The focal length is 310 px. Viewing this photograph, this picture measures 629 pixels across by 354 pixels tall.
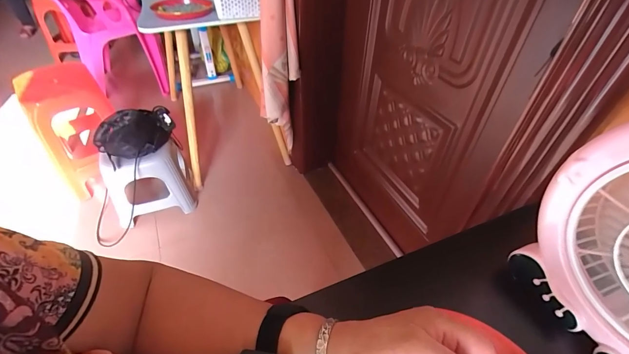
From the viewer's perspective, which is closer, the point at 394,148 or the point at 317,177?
the point at 394,148

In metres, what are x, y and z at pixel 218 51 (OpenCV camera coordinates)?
(-0.647, -0.840, 2.092)

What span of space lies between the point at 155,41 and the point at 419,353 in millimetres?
2002

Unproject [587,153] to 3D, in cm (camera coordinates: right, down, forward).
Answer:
(25.2, -2.2, 28.8)

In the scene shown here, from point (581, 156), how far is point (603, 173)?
23mm

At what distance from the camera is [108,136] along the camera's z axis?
1.086 m

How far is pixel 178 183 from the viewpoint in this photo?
1290 millimetres

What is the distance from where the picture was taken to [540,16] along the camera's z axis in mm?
550

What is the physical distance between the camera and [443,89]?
82.2 centimetres

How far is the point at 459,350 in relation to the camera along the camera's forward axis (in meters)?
0.221

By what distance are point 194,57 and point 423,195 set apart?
6.373 feet

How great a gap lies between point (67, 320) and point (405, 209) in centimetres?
107.5

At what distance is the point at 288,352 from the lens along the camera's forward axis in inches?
9.17

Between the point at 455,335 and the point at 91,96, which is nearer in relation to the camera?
the point at 455,335

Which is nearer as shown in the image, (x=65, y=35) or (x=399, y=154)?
(x=399, y=154)

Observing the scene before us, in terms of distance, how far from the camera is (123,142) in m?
1.098

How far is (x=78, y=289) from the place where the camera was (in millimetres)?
230

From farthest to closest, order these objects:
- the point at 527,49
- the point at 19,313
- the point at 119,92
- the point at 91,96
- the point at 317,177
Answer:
the point at 119,92
the point at 317,177
the point at 91,96
the point at 527,49
the point at 19,313

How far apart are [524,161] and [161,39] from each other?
1871 mm

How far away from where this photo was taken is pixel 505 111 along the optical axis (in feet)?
2.196

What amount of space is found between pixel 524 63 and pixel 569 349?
19.90 inches

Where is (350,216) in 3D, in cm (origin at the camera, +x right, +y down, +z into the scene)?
(20.3, 22.5, 176.3)

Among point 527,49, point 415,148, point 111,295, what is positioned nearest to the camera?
point 111,295
